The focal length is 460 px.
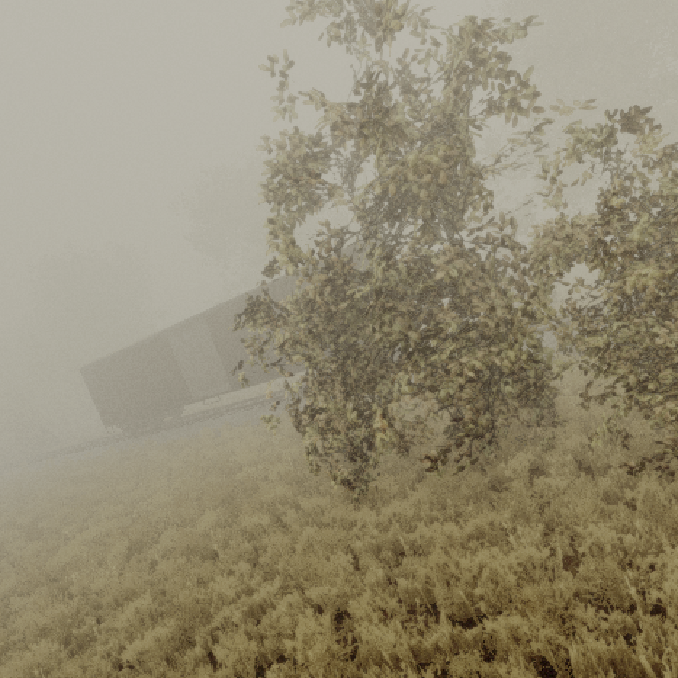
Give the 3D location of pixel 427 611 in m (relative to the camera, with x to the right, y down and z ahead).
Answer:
(1.04, 3.24, 5.24)

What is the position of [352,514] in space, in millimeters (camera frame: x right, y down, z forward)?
(207, 2927, 7428)

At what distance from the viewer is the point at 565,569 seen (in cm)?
521

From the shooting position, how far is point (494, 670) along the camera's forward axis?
154 inches

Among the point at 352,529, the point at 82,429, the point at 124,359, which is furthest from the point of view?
the point at 82,429

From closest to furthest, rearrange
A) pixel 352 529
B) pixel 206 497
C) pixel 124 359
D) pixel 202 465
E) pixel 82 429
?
1. pixel 352 529
2. pixel 206 497
3. pixel 202 465
4. pixel 124 359
5. pixel 82 429

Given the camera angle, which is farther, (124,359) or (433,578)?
(124,359)

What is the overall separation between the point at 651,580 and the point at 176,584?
654cm

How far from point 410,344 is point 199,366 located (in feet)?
69.8

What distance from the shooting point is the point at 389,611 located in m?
4.94

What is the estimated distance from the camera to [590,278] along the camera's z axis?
2691cm

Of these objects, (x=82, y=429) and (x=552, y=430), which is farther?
(x=82, y=429)

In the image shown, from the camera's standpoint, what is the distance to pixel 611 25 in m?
23.2

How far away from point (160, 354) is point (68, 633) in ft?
54.2

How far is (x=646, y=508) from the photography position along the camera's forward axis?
520 cm

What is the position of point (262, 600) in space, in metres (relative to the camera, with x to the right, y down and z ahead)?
(-1.08, 3.66, 6.12)

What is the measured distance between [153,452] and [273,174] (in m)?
16.1

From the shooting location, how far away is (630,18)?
22943 millimetres

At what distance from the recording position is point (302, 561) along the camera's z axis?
644cm

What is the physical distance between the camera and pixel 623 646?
3.58 meters

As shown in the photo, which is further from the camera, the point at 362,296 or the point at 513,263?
the point at 362,296

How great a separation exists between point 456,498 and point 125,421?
22841 mm
